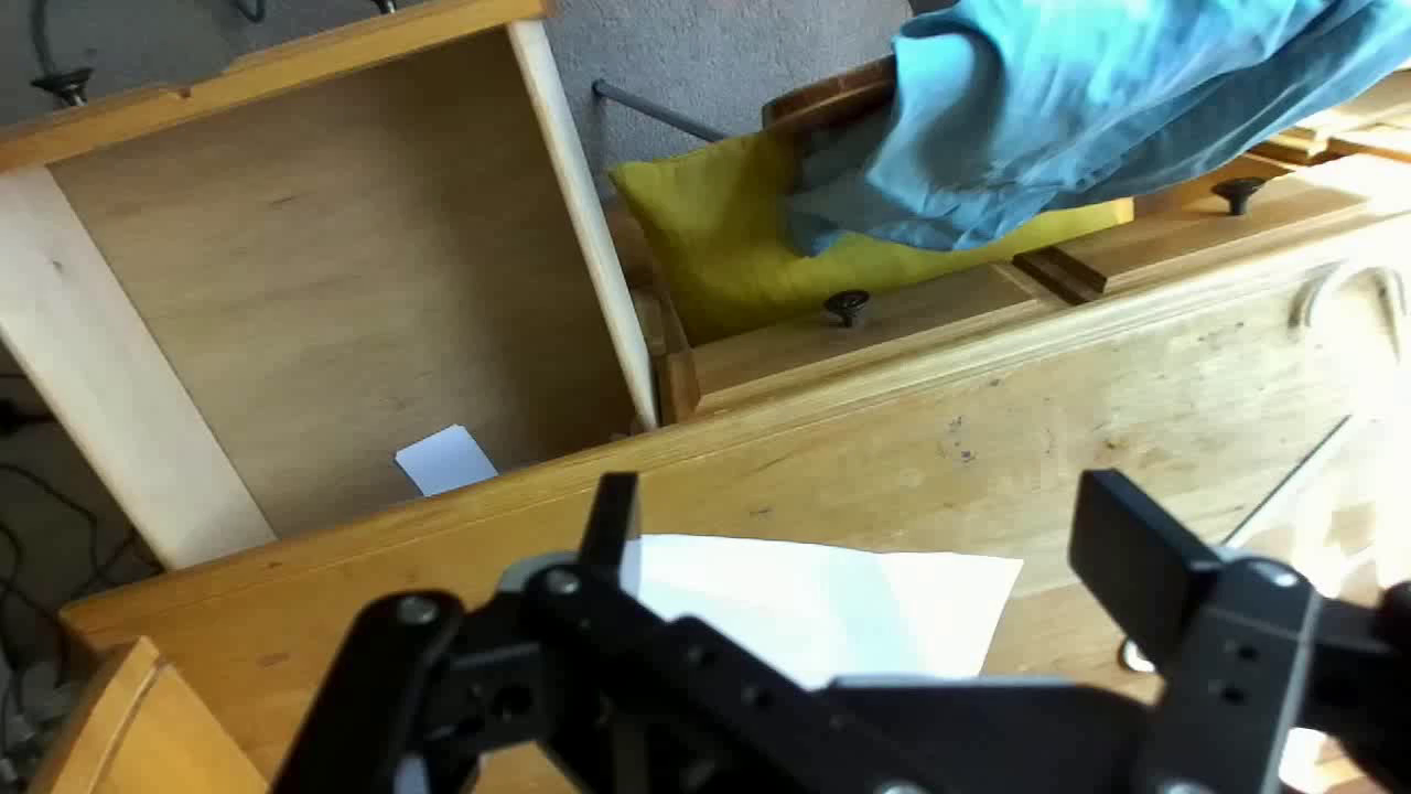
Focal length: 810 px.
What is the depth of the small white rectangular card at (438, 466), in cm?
65.2
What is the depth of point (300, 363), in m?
0.59
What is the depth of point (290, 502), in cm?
64.1
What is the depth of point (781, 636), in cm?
53.9
